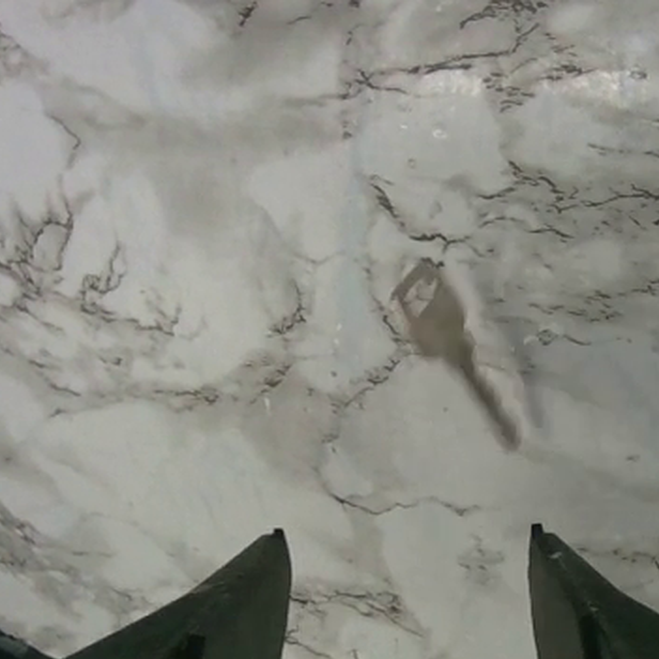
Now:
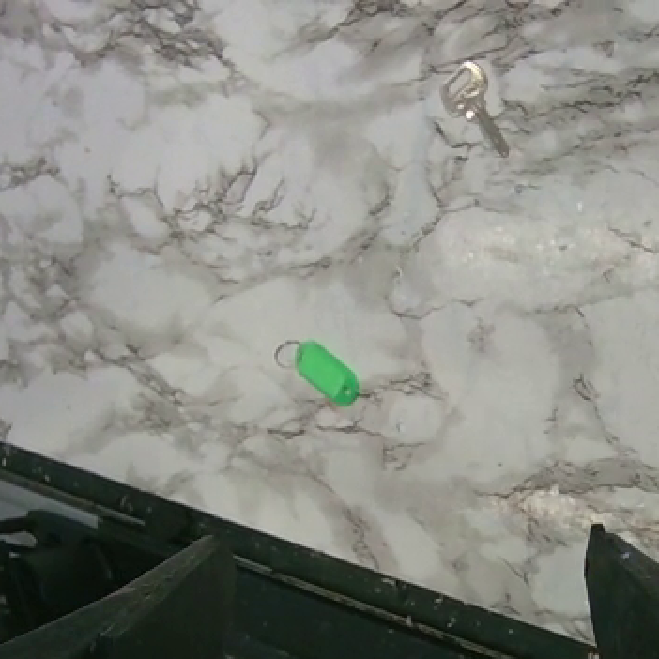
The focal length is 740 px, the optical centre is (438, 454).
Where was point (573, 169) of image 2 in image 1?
[655, 323]
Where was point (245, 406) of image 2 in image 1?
[123, 568]
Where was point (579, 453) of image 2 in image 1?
out of view
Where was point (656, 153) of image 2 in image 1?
out of view
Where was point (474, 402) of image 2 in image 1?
[473, 653]
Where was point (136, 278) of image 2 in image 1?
out of view
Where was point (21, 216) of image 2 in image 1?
out of view
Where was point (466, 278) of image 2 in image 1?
[452, 470]
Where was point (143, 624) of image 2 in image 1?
on the gripper
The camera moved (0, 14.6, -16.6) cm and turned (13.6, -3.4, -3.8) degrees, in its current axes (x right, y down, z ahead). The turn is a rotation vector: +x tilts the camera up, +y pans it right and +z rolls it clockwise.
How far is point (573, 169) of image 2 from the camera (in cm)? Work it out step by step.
In image 1: (655, 323)
Lens distortion: small
With the camera's turn undone = (655, 323) rotated by (-13.6, 3.4, 3.8) degrees = (703, 515)
Shift in y = 515 - 169 = 346 px
Pixels from centre = 515 - 454 = 61 px
Depth = (focal length · move down - pixels from centre · move ahead) / shift = (740 · 14.6 - 61 · (-16.6)) / 346 = (10804 - (-1012.6)) / 346 = 11816.6 / 346 = 34.2 cm
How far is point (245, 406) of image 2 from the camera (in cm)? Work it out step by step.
In image 1: (123, 568)
Lens distortion: small
With the camera's turn undone = (123, 568) rotated by (-13.6, 3.4, 3.8) degrees = (143, 732)
Shift in y = 732 - 406 = 326 px
Pixels from centre = 732 - 454 = 278 px
Depth = (focal length · move down - pixels from centre · move ahead) / shift = (740 · 14.6 - 278 · (-16.6)) / 326 = (10804 - (-4614.8)) / 326 = 15418.8 / 326 = 47.3 cm
